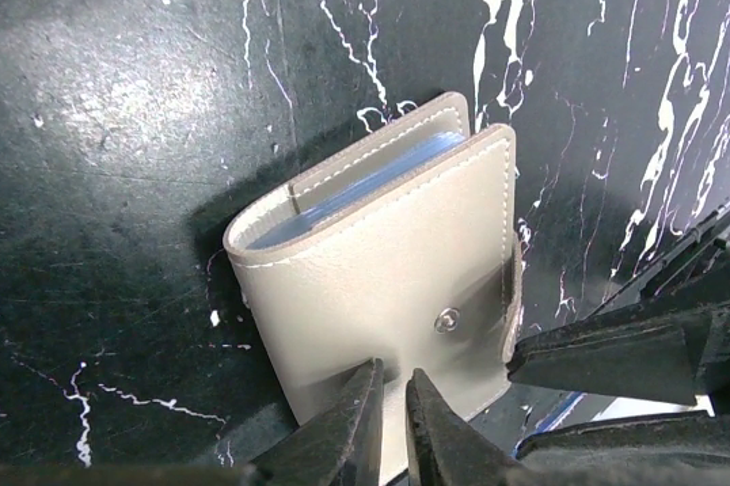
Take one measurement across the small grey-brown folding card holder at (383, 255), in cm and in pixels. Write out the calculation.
Real span ≈ 7.4 cm
Opposite edges: (274, 368), (511, 232)
Span in pixels = √((511 - 274)² + (368 - 232)²) = 273 px
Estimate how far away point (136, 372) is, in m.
0.11
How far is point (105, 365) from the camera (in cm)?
10.7
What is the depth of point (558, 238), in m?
0.23
